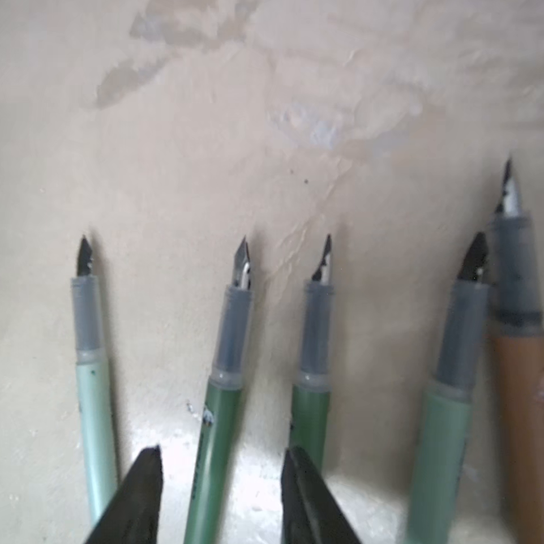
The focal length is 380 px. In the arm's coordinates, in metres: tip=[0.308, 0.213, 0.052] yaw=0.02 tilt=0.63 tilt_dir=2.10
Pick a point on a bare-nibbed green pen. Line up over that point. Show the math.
Bare-nibbed green pen: at (214, 422)
Spot straight below the gripper: (256, 423)
Gap right in the picture ≈ -0.013 m
Gap up in the picture ≈ 0.001 m
Picture right, in the arm's axes = (cos(yaw), sin(yaw)) = (cos(0.02), sin(0.02)) = (1.000, 0.020)
Picture up, in the arm's axes = (-sin(yaw), cos(yaw)) = (-0.020, 1.000)
Move = gap right × picture right + gap up × picture up = -0.013 × (1.000, 0.020) + 0.001 × (-0.020, 1.000) = (-0.013, 0.001) m
Goal = tip + move = (0.308, 0.213) + (-0.013, 0.001) = (0.295, 0.214) m
Length of the move = √((-0.013)² + 0.001²) = 0.013 m
Lined up already (within 0.02 m)? 0.013 < 0.02, so yes
